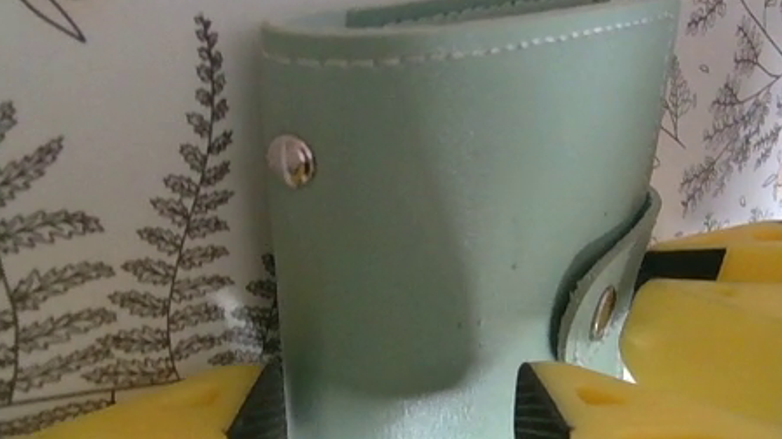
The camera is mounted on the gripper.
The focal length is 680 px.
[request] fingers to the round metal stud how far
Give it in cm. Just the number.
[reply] 3.7
